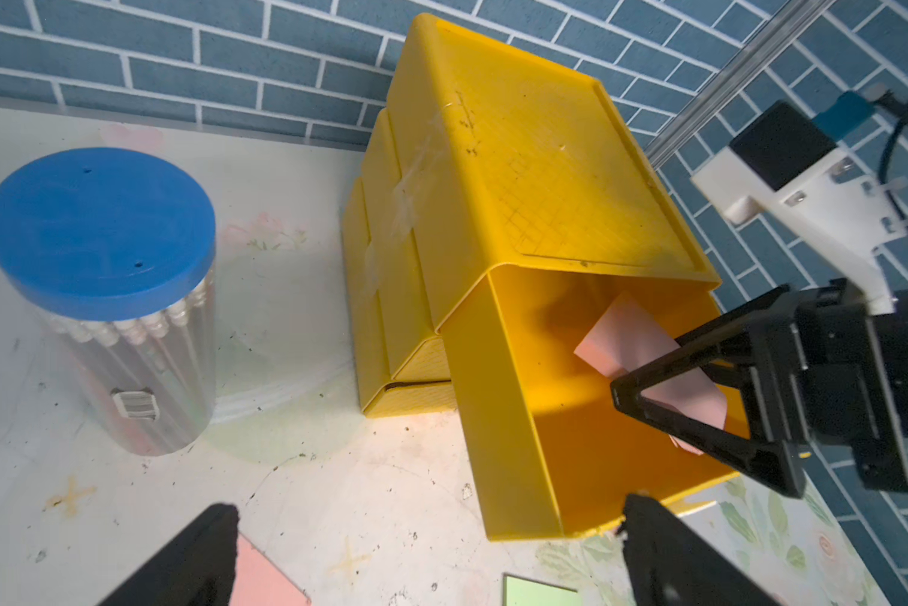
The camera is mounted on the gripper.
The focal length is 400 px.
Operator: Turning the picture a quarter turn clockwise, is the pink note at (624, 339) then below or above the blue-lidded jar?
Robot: Below.
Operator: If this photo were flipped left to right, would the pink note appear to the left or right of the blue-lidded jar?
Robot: Left.
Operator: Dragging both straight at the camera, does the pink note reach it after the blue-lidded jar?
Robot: Yes.
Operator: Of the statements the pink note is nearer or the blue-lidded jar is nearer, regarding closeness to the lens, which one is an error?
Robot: The pink note is nearer.
